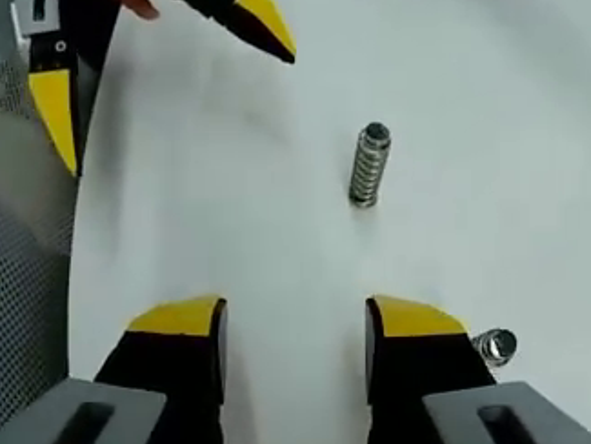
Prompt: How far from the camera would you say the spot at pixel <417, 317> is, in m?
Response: ~0.099 meters

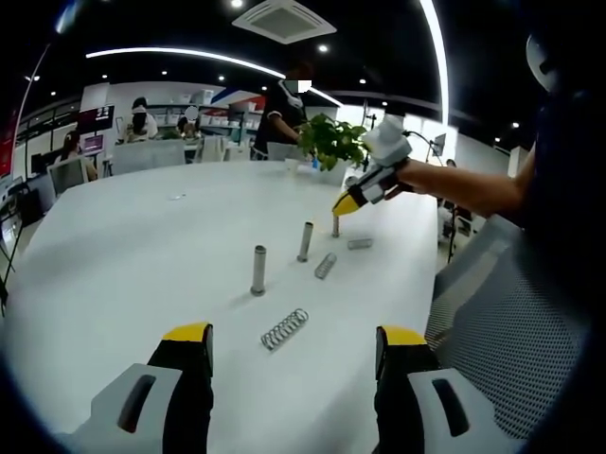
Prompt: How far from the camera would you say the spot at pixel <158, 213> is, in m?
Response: ~0.352 meters

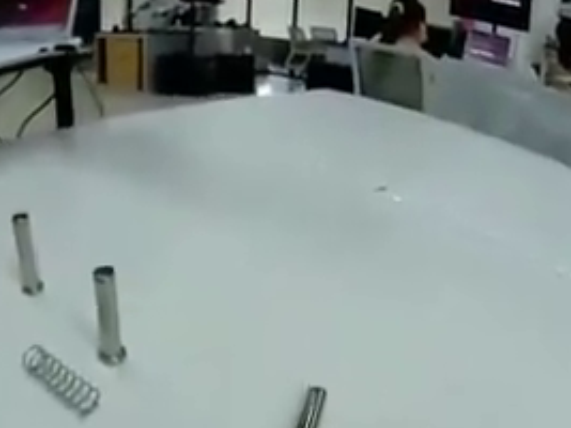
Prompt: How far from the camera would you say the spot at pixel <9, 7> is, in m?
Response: ~0.627 meters

